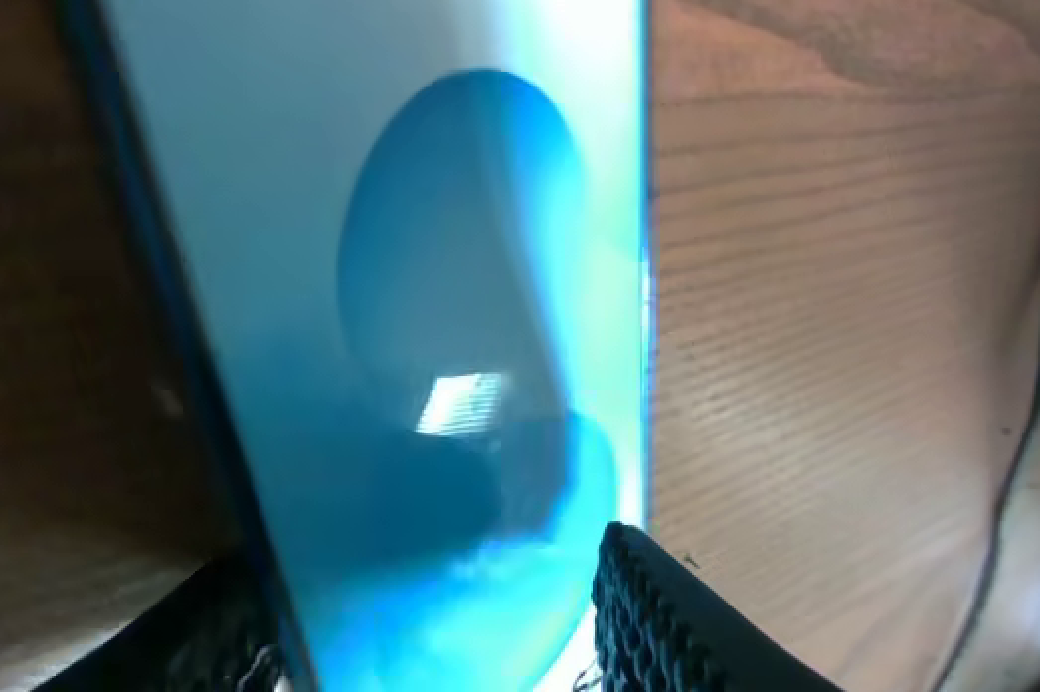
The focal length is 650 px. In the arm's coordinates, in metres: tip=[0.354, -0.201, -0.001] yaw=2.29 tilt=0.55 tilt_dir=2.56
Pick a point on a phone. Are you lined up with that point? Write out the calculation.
Phone: at (378, 128)
Where the gripper would land: (435, 563)
Gap right in the image ~ -0.008 m
Gap up in the image ~ 0.061 m
Image right, in the arm's axes = (cos(yaw), sin(yaw)) = (cos(2.29), sin(2.29)) = (-0.659, 0.752)
Image up, in the arm's axes = (-sin(yaw), cos(yaw)) = (-0.752, -0.659)
Move = gap right * image right + gap up * image up = -0.008 * (-0.659, 0.752) + 0.061 * (-0.752, -0.659) = (-0.041, -0.046) m
New position = tip + move = (0.354, -0.201) + (-0.041, -0.046) = (0.313, -0.247) m
Length of the move = sqrt((-0.041)**2 + (-0.046)**2) = 0.062 m
Lined up (within 0.02 m)? 0.062 >= 0.02, so no
